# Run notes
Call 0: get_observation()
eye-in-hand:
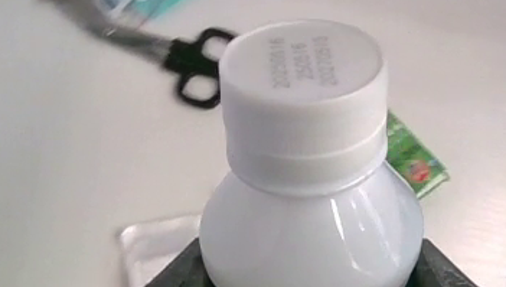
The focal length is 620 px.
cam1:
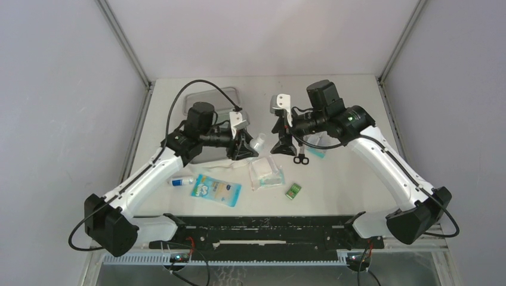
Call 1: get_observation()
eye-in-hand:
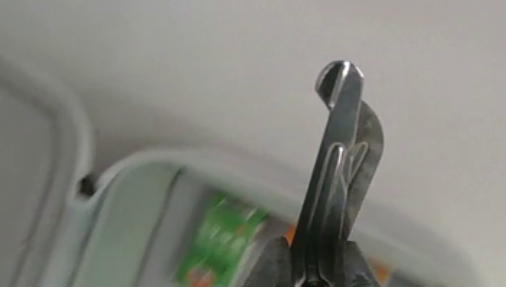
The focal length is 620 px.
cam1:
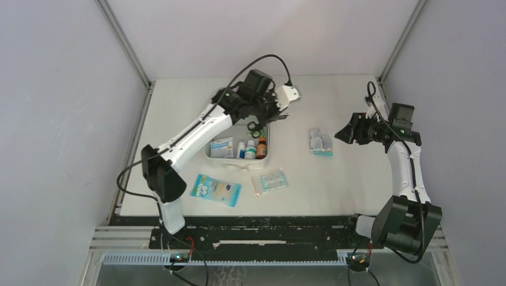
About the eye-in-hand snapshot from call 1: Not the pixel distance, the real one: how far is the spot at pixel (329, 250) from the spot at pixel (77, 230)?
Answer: The distance is about 9.1 inches.
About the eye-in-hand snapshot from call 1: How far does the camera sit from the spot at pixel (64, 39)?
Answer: Roughly 17.1 inches.
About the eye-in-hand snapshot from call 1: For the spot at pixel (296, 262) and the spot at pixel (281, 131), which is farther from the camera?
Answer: The spot at pixel (281, 131) is more distant.
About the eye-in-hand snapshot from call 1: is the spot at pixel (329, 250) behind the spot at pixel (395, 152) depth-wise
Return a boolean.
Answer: False
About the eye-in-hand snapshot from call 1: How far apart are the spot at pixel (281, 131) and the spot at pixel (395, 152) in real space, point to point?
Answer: About 2.8 inches.
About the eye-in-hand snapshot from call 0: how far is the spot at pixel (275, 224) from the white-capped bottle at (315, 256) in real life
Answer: Roughly 0.4 inches.
